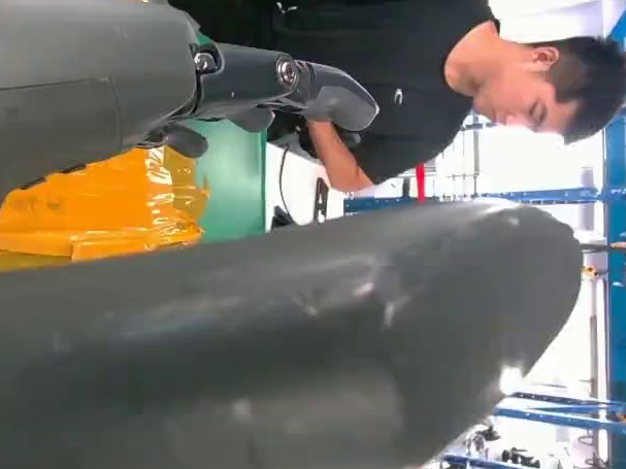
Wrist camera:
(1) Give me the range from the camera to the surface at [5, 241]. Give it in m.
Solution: 0.35 metres or so.
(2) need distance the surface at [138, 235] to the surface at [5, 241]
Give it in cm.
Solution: approx 16 centimetres
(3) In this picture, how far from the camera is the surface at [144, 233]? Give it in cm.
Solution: About 51 centimetres from the camera.
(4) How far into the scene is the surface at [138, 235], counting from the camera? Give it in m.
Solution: Depth: 0.50 metres.
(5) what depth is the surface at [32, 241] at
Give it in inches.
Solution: Depth: 14 inches.
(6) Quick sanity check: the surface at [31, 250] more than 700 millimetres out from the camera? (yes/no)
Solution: no
